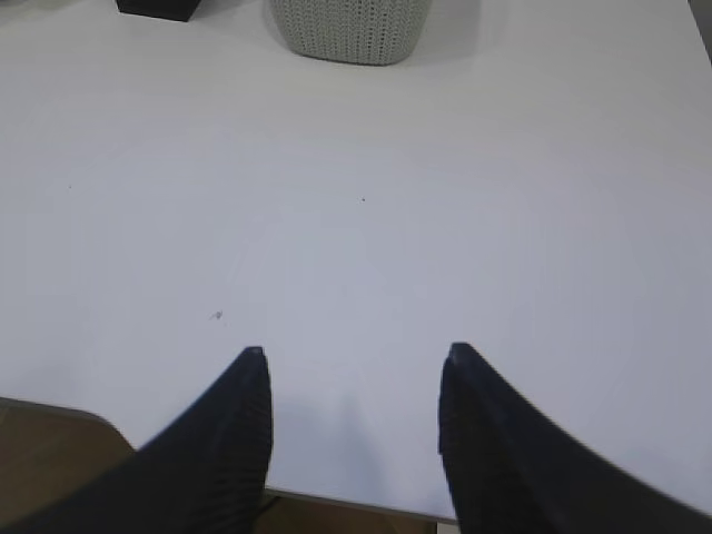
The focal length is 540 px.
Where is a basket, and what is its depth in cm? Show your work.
Position in the image: (364, 32)
Endpoints: (282, 32), (419, 32)
Apparent span = 419 - 282 = 137 px
Real span ≈ 12.4 cm
Distance = focal length * real span / apparent span = 540 * 12.4 / 137 = 48.9 cm
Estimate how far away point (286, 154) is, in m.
0.440
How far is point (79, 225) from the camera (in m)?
0.394
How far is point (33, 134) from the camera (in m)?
0.442
